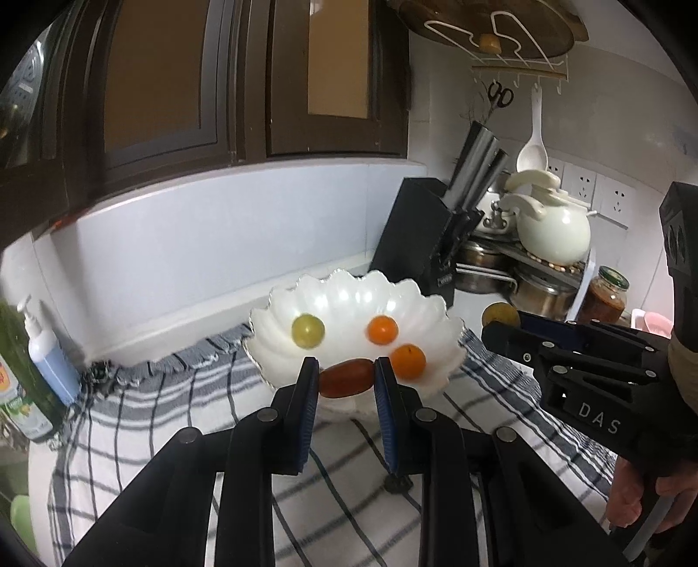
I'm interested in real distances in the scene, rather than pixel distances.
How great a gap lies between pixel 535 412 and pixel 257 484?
1.225 ft

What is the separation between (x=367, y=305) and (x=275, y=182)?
24.8cm

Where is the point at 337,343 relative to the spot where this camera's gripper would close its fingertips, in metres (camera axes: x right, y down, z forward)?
(-0.012, 0.034, 0.266)

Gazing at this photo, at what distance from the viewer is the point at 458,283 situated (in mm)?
541

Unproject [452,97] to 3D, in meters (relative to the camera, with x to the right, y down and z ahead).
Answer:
(0.259, -0.483, 0.480)

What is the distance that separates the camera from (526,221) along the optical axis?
1.270 ft

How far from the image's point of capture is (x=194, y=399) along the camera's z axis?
0.29 m

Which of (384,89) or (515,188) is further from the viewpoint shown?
(384,89)

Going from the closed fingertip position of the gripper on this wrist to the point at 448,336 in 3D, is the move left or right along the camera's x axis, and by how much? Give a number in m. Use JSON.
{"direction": "right", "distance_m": 0.139}

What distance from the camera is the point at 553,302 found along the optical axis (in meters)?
0.41

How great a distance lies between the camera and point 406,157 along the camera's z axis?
23.51 inches

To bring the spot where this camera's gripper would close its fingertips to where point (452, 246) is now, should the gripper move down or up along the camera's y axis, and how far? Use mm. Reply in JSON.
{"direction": "up", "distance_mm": 111}

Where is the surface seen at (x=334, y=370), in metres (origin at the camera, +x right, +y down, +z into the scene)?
(-0.005, 0.034, 0.122)

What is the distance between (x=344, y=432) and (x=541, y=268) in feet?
1.37

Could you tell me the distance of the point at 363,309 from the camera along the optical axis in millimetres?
446

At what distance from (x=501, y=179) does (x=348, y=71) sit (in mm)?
389

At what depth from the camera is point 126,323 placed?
0.31 metres

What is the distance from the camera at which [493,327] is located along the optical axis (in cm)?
14.2

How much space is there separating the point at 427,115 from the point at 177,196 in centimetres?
54.7

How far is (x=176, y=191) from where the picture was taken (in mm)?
292

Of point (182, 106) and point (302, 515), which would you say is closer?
point (302, 515)

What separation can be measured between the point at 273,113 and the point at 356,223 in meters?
0.27

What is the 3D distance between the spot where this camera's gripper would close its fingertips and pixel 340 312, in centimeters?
31.2

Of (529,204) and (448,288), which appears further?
(448,288)

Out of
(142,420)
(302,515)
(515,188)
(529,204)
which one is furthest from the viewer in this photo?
(515,188)

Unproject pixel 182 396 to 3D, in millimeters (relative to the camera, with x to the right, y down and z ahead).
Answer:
(-220, 135, 295)

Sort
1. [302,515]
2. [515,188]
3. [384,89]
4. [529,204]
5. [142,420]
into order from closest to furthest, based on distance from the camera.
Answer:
[302,515]
[142,420]
[529,204]
[515,188]
[384,89]
